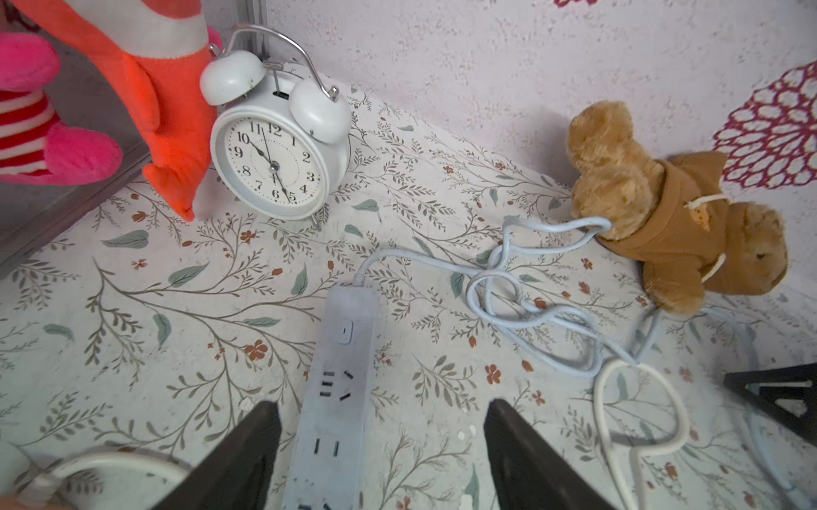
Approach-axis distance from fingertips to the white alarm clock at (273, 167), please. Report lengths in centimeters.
For the fingertips to be even with the white alarm clock at (273, 167), the arm must advance 18.6 centimeters.

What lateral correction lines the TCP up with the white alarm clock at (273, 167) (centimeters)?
The arm's lateral step to align the jaws with the white alarm clock at (273, 167) is 9.8 centimeters to the left.

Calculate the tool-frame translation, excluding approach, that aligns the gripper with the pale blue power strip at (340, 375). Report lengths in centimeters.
The alignment correction needed for the pale blue power strip at (340, 375) in the gripper frame is 3.6 centimeters to the left and 8.3 centimeters down.

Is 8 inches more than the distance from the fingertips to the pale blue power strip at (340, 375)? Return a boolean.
True

